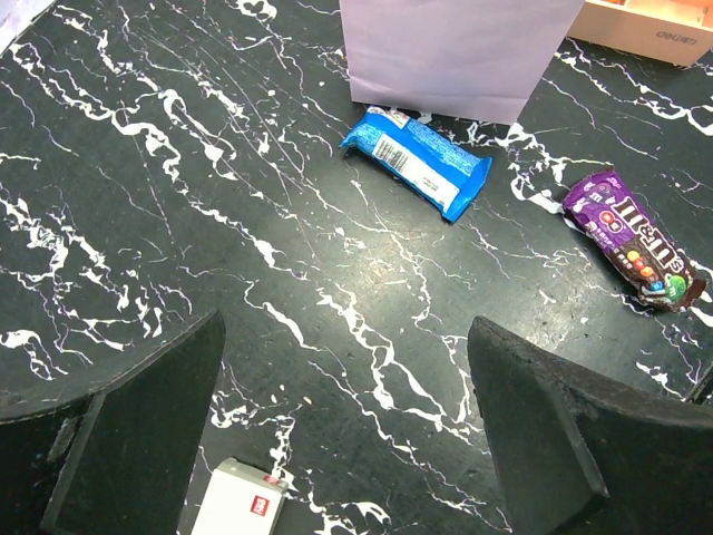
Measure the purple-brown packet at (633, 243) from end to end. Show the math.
Actual size ≈ 12.8 cm
Edges: (582, 181), (687, 307)
Apparent size = √((687 - 582)² + (307 - 181)²) = 164 px
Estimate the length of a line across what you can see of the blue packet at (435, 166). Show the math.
Actual size ≈ 11.5 cm
Edges: (364, 117), (476, 194)
Apparent size = √((476 - 364)² + (194 - 117)²) = 136 px
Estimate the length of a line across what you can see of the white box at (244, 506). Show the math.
Actual size ≈ 5.6 cm
Edges: (205, 494), (276, 517)
Apparent size = √((276 - 205)² + (517 - 494)²) = 75 px
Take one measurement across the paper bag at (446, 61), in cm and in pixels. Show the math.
Actual size ≈ 14.8 cm
Edges: (348, 61), (548, 61)
Apparent size = 548 - 348 = 200 px
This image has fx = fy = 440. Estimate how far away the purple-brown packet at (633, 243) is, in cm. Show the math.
Depth = focal length · actual size / apparent size = 440 · 12.8 / 164 = 34.3 cm
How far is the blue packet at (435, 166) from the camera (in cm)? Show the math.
Depth = focal length · actual size / apparent size = 440 · 11.5 / 136 = 37.2 cm
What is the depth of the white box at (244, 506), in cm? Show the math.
Depth = focal length · actual size / apparent size = 440 · 5.6 / 75 = 32.9 cm
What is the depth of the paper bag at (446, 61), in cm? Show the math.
Depth = focal length · actual size / apparent size = 440 · 14.8 / 200 = 32.6 cm
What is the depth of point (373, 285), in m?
0.38
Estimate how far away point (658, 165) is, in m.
0.38
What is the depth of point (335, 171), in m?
0.40
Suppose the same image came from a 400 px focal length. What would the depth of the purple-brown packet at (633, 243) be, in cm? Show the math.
Depth = focal length · actual size / apparent size = 400 · 12.8 / 164 = 31.2 cm
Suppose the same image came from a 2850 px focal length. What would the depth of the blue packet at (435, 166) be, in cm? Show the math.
Depth = focal length · actual size / apparent size = 2850 · 11.5 / 136 = 241.0 cm
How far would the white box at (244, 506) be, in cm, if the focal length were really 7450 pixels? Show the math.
Depth = focal length · actual size / apparent size = 7450 · 5.6 / 75 = 556.3 cm
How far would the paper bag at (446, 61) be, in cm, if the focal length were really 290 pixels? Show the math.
Depth = focal length · actual size / apparent size = 290 · 14.8 / 200 = 21.5 cm
